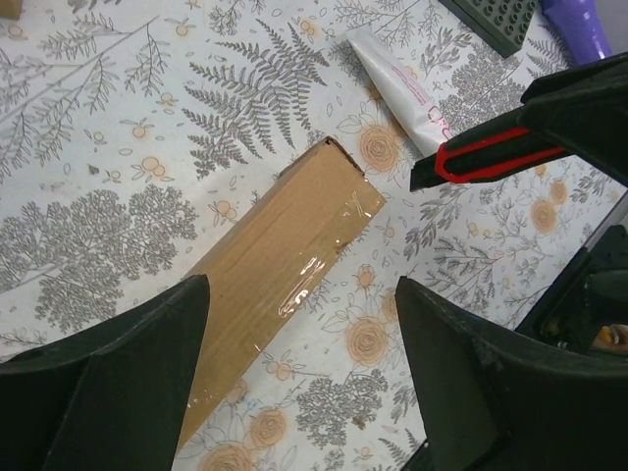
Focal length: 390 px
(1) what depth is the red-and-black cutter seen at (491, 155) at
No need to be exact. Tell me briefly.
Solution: Roughly 8 inches from the viewpoint.
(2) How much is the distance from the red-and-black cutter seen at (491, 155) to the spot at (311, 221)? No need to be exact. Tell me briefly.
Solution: 4 inches or so.
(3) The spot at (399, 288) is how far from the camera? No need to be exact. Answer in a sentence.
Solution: The depth is 6 inches.
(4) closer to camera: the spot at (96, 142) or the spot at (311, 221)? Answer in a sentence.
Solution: The spot at (311, 221) is closer to the camera.
